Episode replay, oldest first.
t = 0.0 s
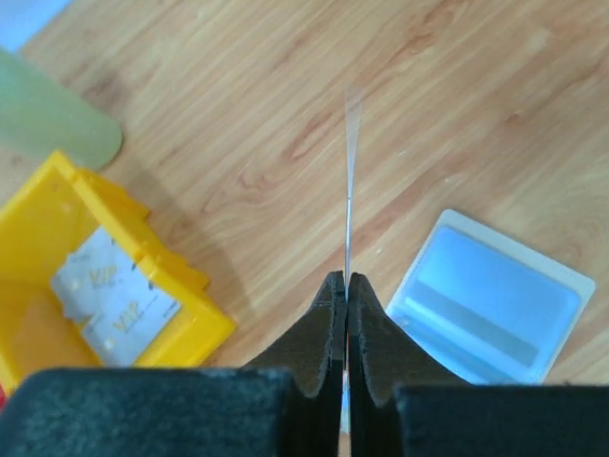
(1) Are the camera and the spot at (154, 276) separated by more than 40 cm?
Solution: nope
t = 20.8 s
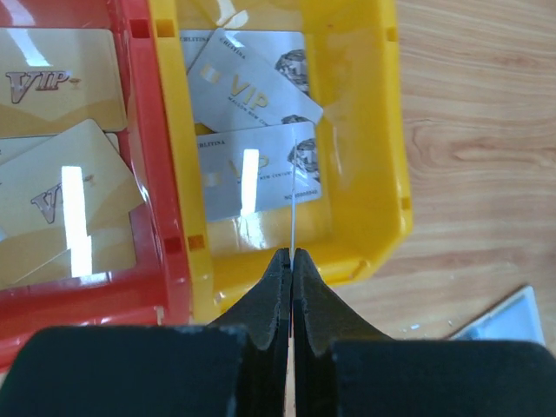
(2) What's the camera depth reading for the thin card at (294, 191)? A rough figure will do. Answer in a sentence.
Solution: Relative to the camera, the thin card at (294, 191) sits at a depth of 25 cm.
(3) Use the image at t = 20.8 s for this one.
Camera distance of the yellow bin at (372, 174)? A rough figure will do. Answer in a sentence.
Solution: In camera coordinates, the yellow bin at (372, 174) has a depth of 22 cm.
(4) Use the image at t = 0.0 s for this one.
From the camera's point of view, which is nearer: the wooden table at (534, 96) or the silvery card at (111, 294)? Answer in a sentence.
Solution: Between the silvery card at (111, 294) and the wooden table at (534, 96), the nearer to the camera turns out to be the wooden table.
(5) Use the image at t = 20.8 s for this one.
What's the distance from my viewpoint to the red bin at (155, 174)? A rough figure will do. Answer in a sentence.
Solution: The distance from the camera to the red bin at (155, 174) comes out to 16 cm.
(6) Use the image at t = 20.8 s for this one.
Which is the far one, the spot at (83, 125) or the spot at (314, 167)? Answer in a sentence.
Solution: Of the spot at (83, 125) and the spot at (314, 167), the more remote from the camera is the spot at (314, 167).
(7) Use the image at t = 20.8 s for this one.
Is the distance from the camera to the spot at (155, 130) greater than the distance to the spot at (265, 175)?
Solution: nope
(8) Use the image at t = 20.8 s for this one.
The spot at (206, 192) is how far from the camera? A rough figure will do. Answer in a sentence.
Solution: The spot at (206, 192) has a depth from the camera of 24 cm.
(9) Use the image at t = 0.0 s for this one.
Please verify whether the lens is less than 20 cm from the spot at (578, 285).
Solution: nope
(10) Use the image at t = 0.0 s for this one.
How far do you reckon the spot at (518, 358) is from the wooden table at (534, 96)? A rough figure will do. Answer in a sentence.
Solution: The spot at (518, 358) and the wooden table at (534, 96) are 18 cm apart.
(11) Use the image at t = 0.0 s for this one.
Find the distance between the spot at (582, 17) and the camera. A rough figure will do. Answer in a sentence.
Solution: The spot at (582, 17) lies at roughly 32 cm from the camera.
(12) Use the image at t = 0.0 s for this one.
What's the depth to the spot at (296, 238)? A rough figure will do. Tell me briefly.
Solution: The spot at (296, 238) is at a depth of 35 cm.
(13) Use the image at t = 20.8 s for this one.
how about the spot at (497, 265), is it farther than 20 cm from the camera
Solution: yep
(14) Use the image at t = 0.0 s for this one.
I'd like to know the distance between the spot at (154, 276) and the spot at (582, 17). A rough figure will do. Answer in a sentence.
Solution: The spot at (582, 17) lies at a distance from the spot at (154, 276) of about 34 cm.
